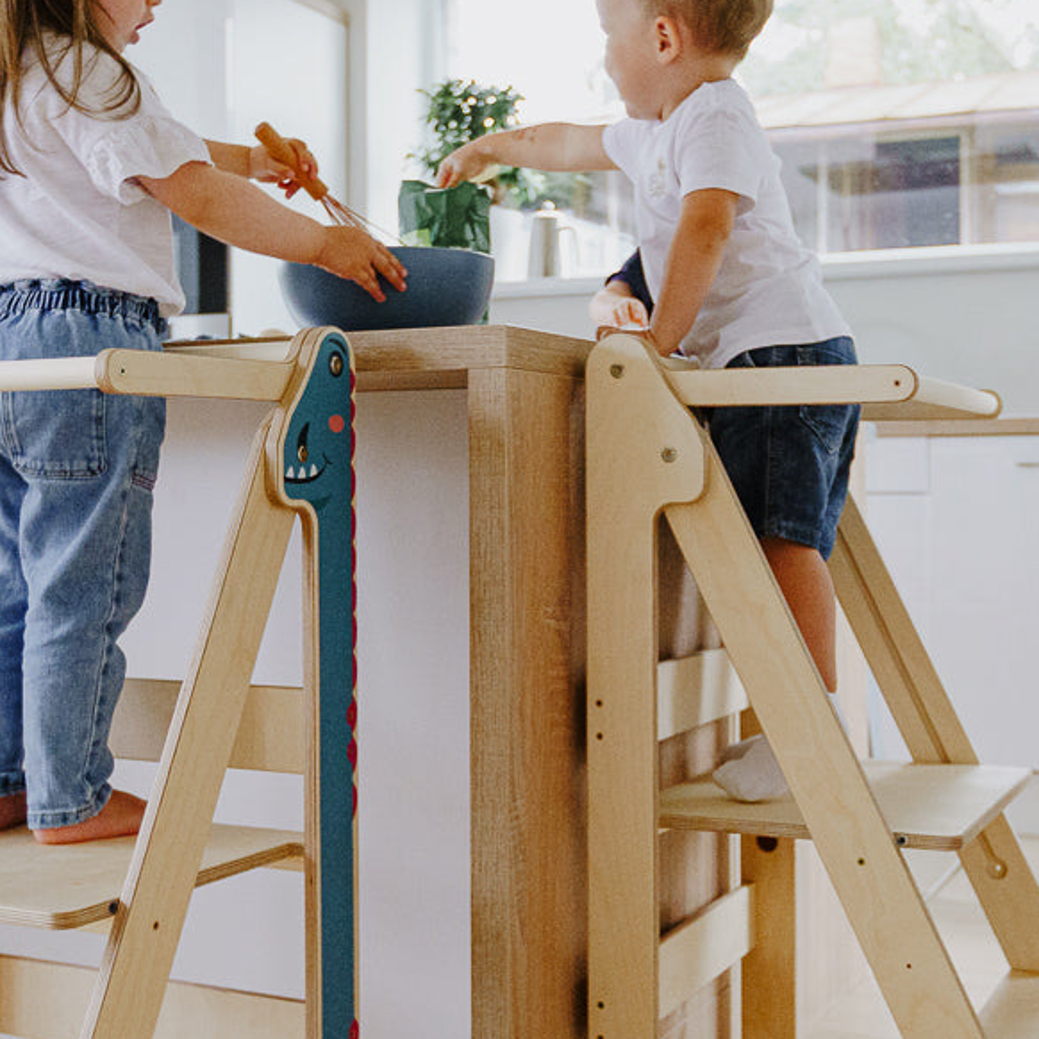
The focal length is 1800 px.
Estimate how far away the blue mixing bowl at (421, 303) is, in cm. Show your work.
Edges: (283, 293), (493, 282)
Actual size ~ 18.6 cm
Apparent size = sqrt((493 - 283)**2 + (293 - 282)**2) = 210 px
Depth = focal length * actual size / apparent size = 1800 * 18.6 / 210 = 159.4 cm
